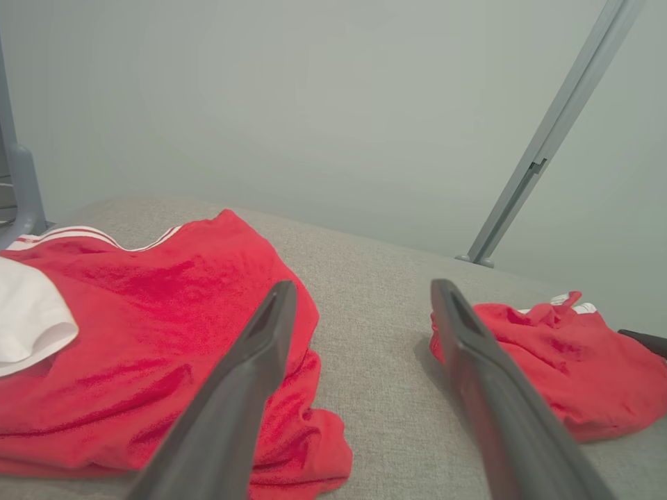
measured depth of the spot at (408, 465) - 0.200 metres
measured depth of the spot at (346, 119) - 0.634 metres
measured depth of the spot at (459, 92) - 0.606 metres
